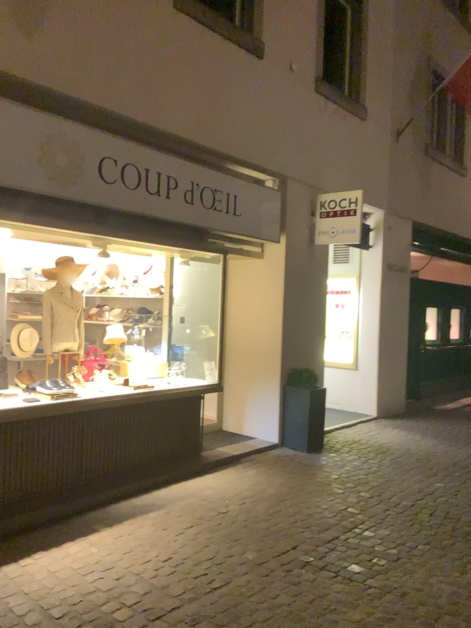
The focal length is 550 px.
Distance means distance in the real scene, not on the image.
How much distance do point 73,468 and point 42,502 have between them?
0.48m

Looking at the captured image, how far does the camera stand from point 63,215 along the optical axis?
4.26 meters

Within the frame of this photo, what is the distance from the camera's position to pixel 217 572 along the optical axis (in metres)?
3.39

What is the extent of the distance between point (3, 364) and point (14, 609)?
7.67ft

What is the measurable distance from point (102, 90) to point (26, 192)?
1.07 metres

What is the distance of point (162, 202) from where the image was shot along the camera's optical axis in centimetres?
490

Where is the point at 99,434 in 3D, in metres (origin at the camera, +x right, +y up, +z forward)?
(-1.17, -1.04, 4.76)

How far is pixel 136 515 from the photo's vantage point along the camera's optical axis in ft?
13.7

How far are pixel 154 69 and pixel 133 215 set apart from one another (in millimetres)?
1237

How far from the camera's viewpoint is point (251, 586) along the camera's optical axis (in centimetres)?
325

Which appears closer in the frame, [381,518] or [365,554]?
[365,554]

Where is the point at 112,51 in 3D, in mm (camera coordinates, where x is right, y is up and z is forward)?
(-971, 2079, 4352)

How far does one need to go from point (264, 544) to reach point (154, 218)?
2.80m

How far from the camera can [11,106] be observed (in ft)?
12.4

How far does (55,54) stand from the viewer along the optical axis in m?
3.98

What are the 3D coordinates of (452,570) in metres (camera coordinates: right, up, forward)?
(1.34, -1.58, 3.46)

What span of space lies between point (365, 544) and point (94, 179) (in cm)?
336

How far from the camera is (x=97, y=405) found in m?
4.64

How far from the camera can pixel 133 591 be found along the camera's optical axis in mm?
3143
